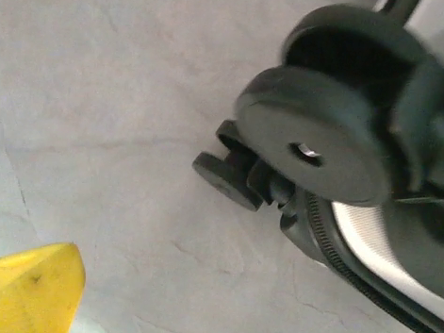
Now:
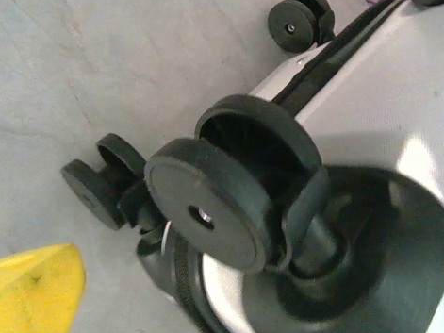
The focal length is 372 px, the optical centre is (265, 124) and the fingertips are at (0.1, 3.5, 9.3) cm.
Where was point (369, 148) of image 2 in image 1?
out of view
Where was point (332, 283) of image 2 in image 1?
out of view
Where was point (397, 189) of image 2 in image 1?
out of view
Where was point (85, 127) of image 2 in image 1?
[203, 123]
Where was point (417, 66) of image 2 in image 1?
out of view
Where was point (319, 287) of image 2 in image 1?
out of view
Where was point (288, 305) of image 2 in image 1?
[440, 234]
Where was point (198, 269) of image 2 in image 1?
[333, 222]
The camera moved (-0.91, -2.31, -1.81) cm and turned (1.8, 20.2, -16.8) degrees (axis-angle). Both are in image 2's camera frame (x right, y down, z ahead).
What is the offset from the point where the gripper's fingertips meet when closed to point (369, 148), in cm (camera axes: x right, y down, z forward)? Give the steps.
In image 1: out of view, so can't triangulate
Estimated depth ≈ 16.2 cm
Right of the camera = (x - centre x) · depth / focal length = (369 - 265) · 16.2 / 372 = 4.5 cm
Down from the camera = (y - centre y) · depth / focal length = (148 - 124) · 16.2 / 372 = 1.0 cm
From the fingertips = (right, down, depth) - fingertips = (4.5, 1.0, 16.2) - (0.1, 3.5, 9.3) = (4.4, -2.5, 6.9) cm
Would closing now pinch that exact spot? no
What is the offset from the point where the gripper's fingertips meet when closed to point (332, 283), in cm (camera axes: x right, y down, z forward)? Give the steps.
In image 1: out of view, so can't triangulate
Estimated depth ≈ 13.2 cm
Right of the camera = (x - centre x) · depth / focal length = (332 - 265) · 13.2 / 372 = 2.4 cm
Down from the camera = (y - centre y) · depth / focal length = (283 - 124) · 13.2 / 372 = 5.6 cm
From the fingertips = (right, down, depth) - fingertips = (2.4, 5.6, 13.2) - (0.1, 3.5, 9.3) = (2.3, 2.1, 3.9) cm
Would closing now pinch that exact spot? no
